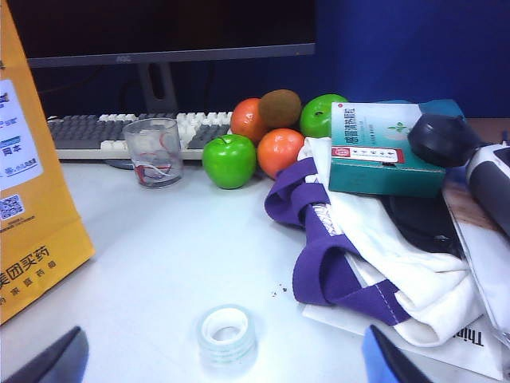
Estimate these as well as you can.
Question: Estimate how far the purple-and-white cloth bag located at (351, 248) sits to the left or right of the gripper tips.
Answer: right by 8.1 centimetres

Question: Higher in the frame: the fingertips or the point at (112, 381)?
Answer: the fingertips

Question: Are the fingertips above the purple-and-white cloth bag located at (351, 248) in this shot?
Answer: no

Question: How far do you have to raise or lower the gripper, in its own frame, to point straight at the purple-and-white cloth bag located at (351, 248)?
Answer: down by 11.7 centimetres

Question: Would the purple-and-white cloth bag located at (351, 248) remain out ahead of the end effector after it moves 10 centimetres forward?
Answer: yes

